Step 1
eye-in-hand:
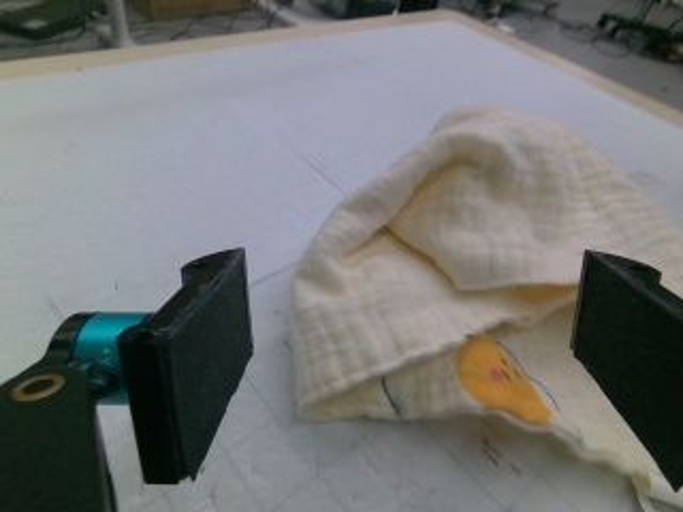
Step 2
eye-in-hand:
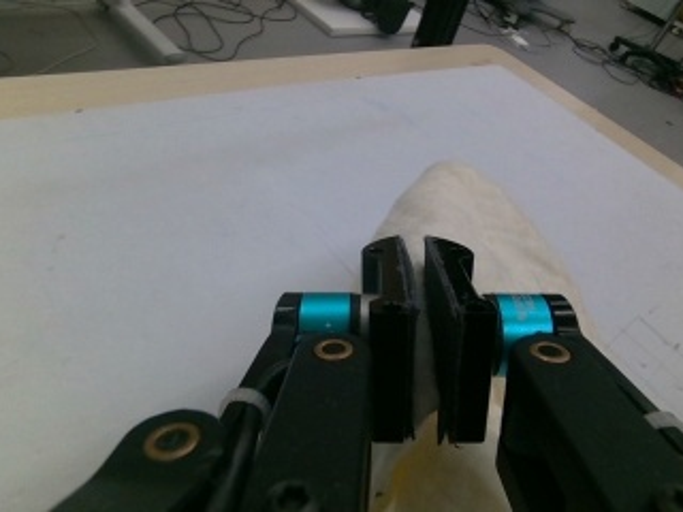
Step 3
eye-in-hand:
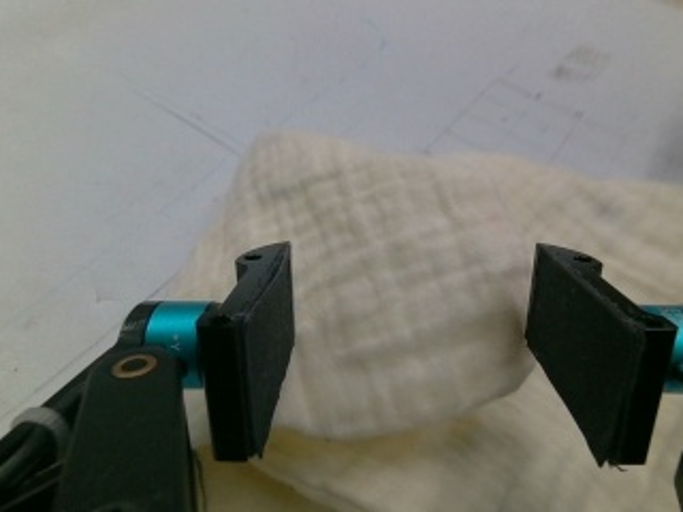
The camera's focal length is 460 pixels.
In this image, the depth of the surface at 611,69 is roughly 0.262 meters.
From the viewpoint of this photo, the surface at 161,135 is 0.200 meters away.
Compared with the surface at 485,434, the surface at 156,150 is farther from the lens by 0.083 meters.
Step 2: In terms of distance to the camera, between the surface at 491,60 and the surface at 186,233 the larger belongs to the surface at 491,60.
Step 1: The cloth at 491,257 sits 0.174 meters from the camera.
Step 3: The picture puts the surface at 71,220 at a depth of 0.170 meters.
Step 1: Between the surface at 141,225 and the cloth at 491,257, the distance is 0.159 meters.
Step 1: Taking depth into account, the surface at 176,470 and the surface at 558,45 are 3.206 meters apart.
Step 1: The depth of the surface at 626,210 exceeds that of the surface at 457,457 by 0.060 meters.
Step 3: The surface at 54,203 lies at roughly 0.174 meters from the camera.
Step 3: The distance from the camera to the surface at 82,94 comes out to 0.213 meters.
